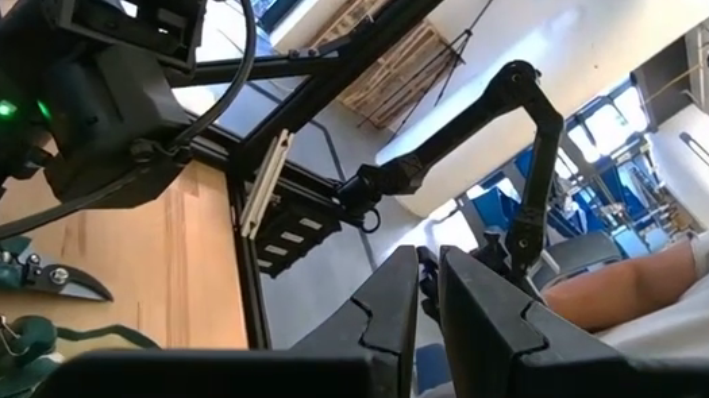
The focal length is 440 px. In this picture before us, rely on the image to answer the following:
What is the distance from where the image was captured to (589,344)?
59mm

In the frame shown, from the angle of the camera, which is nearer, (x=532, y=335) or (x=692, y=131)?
(x=532, y=335)

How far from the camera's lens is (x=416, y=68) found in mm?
3627

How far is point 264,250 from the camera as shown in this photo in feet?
2.563

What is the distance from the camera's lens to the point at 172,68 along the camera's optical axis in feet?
0.865

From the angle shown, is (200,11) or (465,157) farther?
(465,157)

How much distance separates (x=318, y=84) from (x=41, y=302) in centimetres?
36.2

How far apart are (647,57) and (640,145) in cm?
149.9

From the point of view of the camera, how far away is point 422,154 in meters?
0.761

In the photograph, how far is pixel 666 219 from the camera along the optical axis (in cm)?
394.7

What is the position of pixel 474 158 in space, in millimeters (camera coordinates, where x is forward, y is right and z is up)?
(3442, 967, 326)

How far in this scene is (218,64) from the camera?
0.510 metres

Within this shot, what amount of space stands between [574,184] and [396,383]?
14.926 ft

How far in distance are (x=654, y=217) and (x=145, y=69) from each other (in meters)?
4.802

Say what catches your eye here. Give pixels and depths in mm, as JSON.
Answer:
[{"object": "table", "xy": [151, 265], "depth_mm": 458}]

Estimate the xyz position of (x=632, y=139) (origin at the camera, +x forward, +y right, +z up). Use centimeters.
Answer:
(419.2, 281.3, 60.1)

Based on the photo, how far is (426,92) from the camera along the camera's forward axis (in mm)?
3714

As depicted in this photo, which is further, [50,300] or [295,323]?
[295,323]
